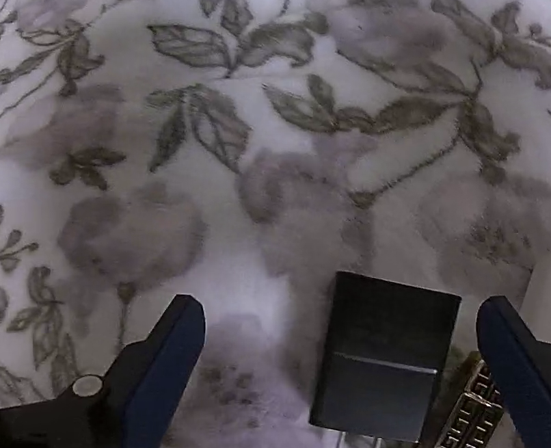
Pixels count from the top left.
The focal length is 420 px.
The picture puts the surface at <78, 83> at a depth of 19 cm.
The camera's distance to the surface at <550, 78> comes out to 17 cm.
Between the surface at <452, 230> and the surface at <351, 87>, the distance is 8 cm.
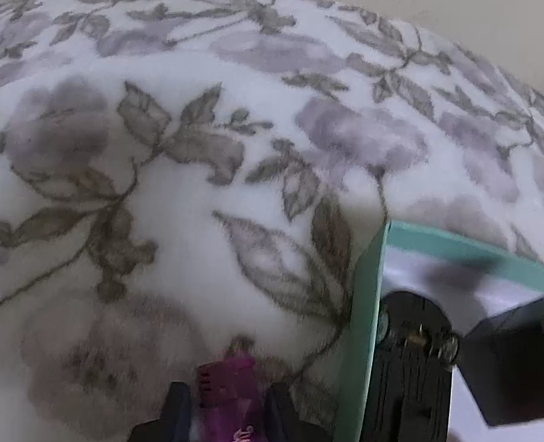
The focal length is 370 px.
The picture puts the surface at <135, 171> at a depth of 16 cm.
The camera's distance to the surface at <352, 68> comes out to 21 cm.
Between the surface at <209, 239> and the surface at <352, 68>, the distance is 14 cm.
